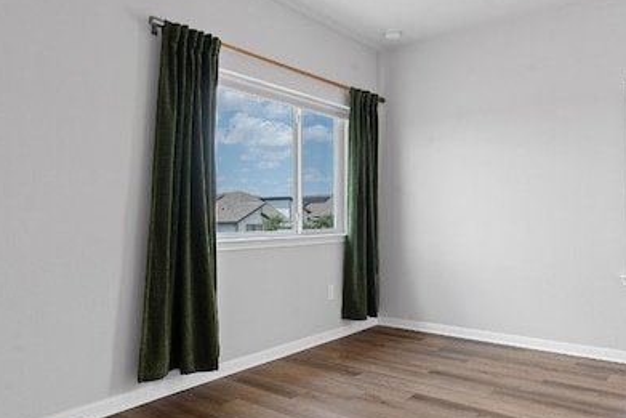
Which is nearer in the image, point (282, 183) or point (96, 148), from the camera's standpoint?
point (96, 148)

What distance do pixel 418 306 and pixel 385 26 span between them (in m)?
2.41

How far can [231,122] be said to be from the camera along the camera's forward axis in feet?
11.4

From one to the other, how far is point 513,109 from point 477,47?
0.63 meters

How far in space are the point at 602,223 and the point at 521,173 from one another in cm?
71

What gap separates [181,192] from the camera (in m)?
2.90

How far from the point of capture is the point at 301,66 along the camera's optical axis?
3872 millimetres

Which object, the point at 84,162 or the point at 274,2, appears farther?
the point at 274,2

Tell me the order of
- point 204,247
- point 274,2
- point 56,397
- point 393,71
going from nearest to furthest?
point 56,397
point 204,247
point 274,2
point 393,71

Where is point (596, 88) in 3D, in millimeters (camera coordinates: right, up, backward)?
(2029, 853, -3442)

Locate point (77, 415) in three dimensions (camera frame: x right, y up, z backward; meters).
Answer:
(-1.17, -1.04, -2.51)

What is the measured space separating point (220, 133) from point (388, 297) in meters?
2.22

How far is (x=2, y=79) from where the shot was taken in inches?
92.8

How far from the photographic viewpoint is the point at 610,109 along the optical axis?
337 cm

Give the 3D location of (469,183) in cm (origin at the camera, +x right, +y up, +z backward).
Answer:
(133, 21, -407)

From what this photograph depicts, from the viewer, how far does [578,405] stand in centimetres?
252

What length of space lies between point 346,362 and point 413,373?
1.69 ft

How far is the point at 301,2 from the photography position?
146 inches

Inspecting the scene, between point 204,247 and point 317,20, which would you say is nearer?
point 204,247

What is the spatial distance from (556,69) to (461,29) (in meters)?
0.88

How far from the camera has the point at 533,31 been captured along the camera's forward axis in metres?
3.76

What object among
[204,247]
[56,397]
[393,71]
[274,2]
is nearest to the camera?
[56,397]

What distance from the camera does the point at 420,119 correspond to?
4405 millimetres
